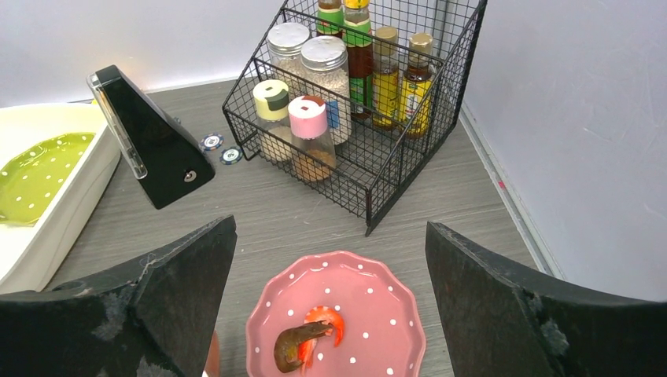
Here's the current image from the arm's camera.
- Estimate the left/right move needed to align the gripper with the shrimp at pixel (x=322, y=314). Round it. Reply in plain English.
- Probably 1 centimetre left.
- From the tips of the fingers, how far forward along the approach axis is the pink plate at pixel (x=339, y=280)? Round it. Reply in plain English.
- About 10 centimetres.
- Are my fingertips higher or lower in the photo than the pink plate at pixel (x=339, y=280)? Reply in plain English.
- In the photo, the fingertips appear higher than the pink plate at pixel (x=339, y=280).
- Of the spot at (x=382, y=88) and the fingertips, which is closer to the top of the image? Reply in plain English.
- The spot at (x=382, y=88) is closer to the top edge than the fingertips.
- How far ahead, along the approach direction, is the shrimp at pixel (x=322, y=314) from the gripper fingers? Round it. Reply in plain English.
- 5 centimetres forward.
